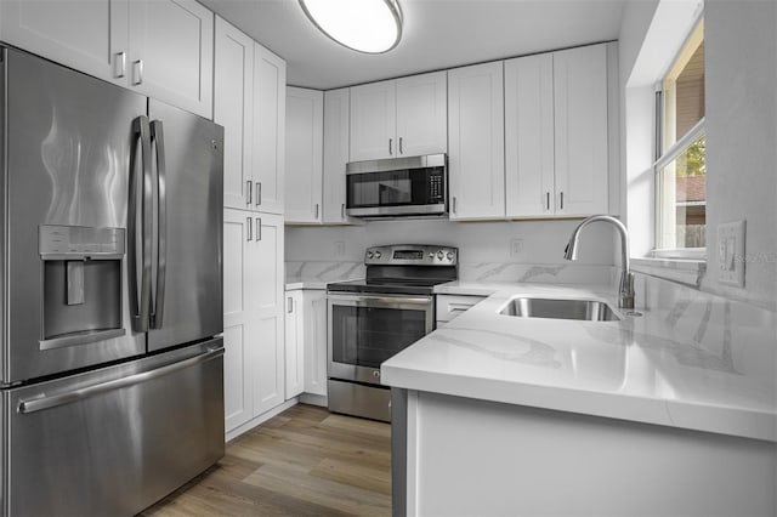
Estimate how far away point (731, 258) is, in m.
0.755
